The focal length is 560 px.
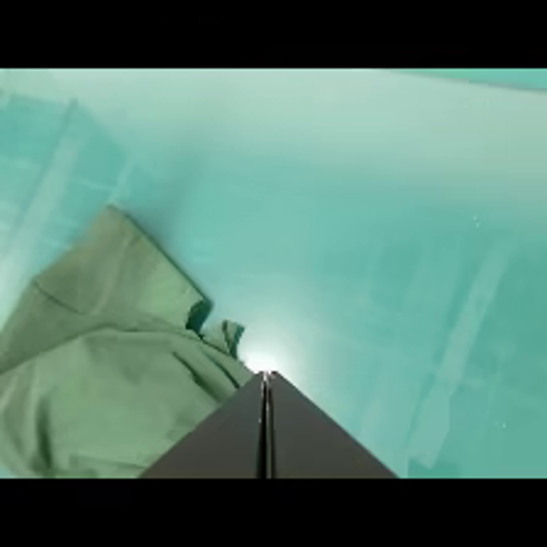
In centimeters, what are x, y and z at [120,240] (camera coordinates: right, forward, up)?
(-13.5, 64.6, 7.3)

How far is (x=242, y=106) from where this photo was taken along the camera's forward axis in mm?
666

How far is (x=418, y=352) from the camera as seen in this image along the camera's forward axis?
1.724 ft

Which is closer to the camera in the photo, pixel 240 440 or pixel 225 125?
pixel 240 440

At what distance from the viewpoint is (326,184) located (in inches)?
23.81

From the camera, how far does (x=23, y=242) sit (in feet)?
2.334

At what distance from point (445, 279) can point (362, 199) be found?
0.396ft

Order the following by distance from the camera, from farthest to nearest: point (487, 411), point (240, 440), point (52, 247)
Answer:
point (52, 247), point (487, 411), point (240, 440)

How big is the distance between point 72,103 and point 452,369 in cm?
58.5

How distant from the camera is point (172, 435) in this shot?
0.564m

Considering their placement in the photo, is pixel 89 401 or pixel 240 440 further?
pixel 89 401

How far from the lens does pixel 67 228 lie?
2.284ft

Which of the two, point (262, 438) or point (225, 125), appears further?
point (225, 125)

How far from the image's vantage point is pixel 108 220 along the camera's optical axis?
662 mm

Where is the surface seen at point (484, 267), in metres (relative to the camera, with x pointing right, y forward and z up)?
(0.234, 0.531, 0.035)

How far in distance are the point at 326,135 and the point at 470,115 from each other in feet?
0.484

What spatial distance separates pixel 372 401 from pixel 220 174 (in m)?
0.308

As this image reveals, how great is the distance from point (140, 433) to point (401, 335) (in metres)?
0.278

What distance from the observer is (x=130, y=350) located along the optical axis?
607mm

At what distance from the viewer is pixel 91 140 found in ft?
2.373

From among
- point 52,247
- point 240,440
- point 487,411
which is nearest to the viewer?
point 240,440

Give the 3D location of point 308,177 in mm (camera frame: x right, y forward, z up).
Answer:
(78, 613, 139)

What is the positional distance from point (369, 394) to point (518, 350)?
0.137 meters
